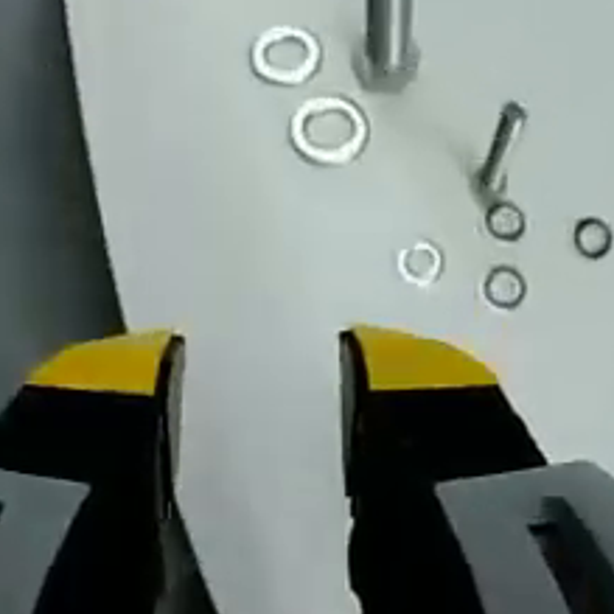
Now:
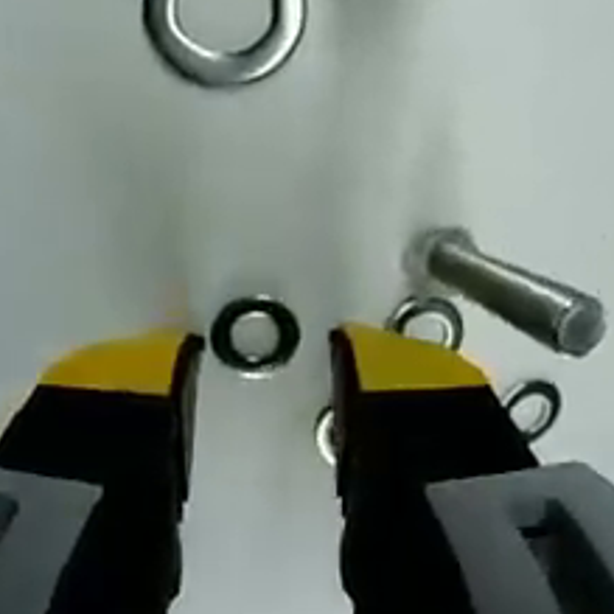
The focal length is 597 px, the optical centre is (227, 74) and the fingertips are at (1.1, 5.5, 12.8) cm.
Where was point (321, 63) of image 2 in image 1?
[384, 133]
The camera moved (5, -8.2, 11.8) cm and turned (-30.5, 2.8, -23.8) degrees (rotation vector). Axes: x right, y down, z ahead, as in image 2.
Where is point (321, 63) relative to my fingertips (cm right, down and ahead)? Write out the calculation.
Match in image 1: (384, 133)
Lens distortion: small
Corrected for the turn = (384, 133) rotated by (30.5, -2.8, 23.8) degrees = (392, -132)
Parallax in y = -132 - 63 = -195 px
Pixels from centre = -132 - 74 = -206 px
Depth = (focal length · move down - pixels from centre · move ahead) / parallax = (597 · (-8.2) - (-206) · 11.8) / (-195) = (-4895.4 - (-2430.8)) / (-195) = -2464.6 / (-195) = 12.6 cm
Right of the camera = (x - centre x) · depth / focal length = (321 - 227) · 12.6 / 597 = 2.0 cm
Down from the camera = (y - centre y) · depth / focal length = (63 - 74) · 12.6 / 597 = -0.2 cm
Offset = (right, down, depth) - fingertips = (2.0, -0.2, 12.6) - (1.1, 5.5, 12.8) = (0.9, -5.7, -0.2) cm
Between the fingers? no
